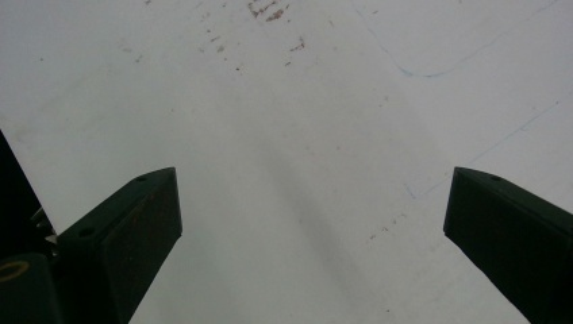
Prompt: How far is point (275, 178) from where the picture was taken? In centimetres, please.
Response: roughly 23.1 cm

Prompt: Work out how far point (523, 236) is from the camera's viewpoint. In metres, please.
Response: roughly 0.065 m

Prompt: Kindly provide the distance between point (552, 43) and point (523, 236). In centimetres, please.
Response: roughly 27.6 cm

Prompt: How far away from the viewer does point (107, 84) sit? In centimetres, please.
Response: roughly 23.9 cm

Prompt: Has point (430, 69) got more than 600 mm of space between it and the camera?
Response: no

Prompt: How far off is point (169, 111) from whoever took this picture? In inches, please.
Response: roughly 9.3 in

